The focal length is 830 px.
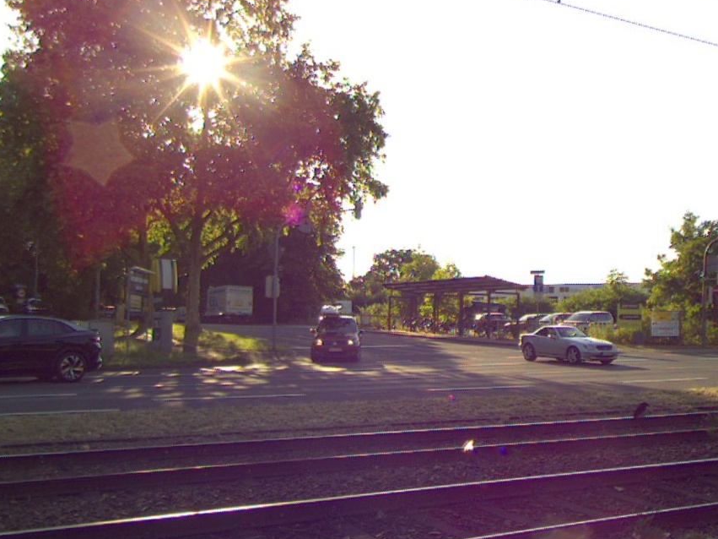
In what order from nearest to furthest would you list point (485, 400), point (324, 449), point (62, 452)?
point (62, 452) < point (324, 449) < point (485, 400)

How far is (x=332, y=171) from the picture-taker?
45.4 m

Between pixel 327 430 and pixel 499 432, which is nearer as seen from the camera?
pixel 327 430

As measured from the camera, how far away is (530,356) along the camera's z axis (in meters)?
28.5

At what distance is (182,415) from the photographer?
10868mm

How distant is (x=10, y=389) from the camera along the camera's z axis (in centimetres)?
1612

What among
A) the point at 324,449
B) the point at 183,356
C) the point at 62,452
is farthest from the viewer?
the point at 183,356

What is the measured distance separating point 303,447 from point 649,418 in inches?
234

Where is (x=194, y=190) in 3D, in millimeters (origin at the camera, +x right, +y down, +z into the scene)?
(-8450, -3878, 43540)

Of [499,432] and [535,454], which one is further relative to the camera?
[499,432]

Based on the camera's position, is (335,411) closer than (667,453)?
No

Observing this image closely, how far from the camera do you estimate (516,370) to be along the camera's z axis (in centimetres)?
2272

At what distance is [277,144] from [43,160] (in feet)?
33.3

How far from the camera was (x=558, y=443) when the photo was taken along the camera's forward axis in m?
9.67

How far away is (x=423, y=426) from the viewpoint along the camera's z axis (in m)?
10.9

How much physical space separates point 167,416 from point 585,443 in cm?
521

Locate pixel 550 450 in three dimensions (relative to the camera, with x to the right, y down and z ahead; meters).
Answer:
(2.17, 1.97, 9.27)

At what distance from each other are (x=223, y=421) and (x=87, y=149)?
22168 mm

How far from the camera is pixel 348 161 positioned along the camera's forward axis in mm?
42788

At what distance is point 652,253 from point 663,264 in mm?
950

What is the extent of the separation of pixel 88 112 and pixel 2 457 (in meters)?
23.6

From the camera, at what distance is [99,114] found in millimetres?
30592

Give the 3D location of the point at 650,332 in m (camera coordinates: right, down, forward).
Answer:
(15.70, 3.26, 43.96)
